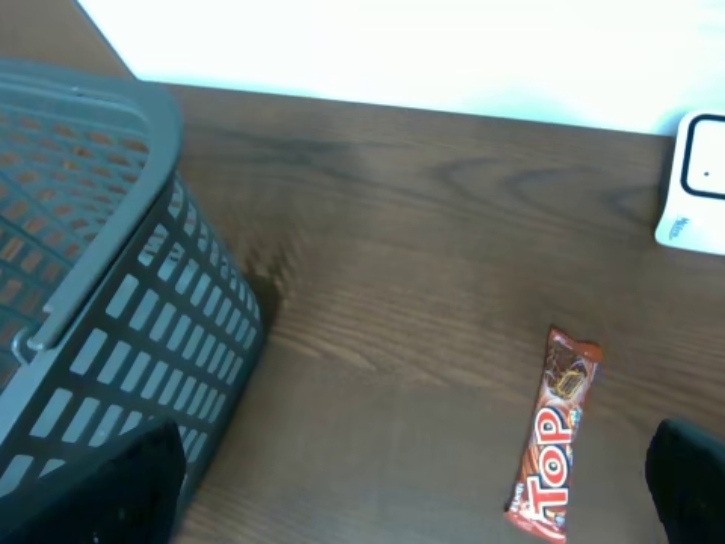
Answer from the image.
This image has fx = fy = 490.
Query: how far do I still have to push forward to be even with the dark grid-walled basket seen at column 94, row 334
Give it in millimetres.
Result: 163 millimetres
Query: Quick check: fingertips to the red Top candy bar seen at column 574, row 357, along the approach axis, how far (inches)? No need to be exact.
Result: 12 inches
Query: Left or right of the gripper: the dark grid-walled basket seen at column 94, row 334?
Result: left
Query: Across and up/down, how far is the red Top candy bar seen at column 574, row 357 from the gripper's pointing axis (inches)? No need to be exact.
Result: 6 inches right / 8 inches down
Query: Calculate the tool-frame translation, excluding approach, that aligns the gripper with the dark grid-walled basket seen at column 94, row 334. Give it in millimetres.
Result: 181 millimetres left / 82 millimetres down
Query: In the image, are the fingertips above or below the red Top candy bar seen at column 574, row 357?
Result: below
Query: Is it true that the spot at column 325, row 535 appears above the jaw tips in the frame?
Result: no
